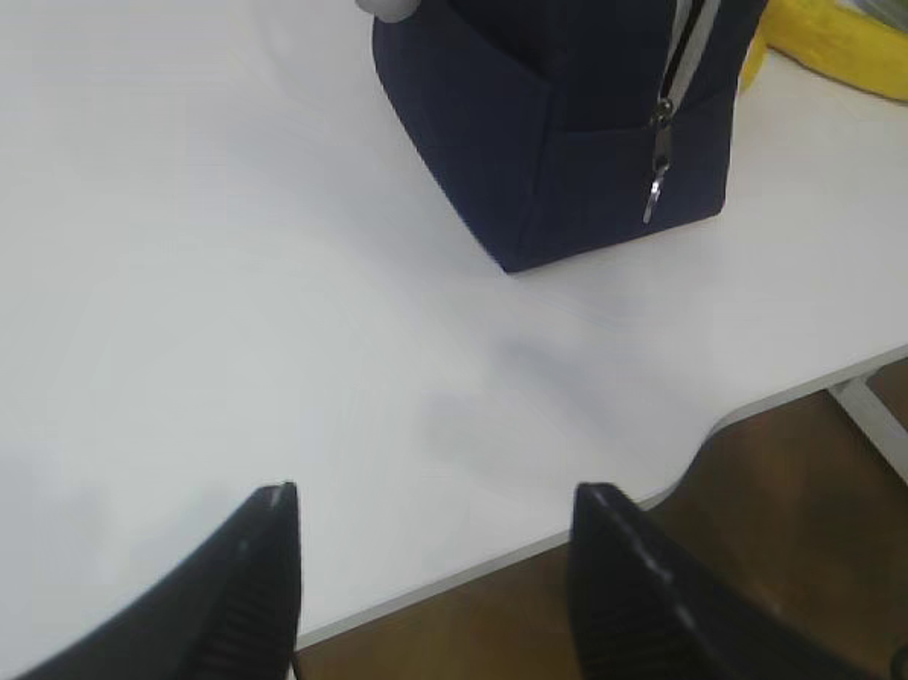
Is the lunch bag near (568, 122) left or right of the robot hand?
Relative to my fingers, the lunch bag is on my right.
The lunch bag: how far in front of the fingers, along the direction the hand points, in centimeters?
In the gripper's forward direction, the gap from the tips to the lunch bag measures 25.5 cm.
Tell me whether the lunch bag is above or below the gripper axis in the wrist view, and how far. Use centimeters.
In the gripper's frame, the lunch bag sits relative to its pointing line, up or down, at 4.3 cm up.
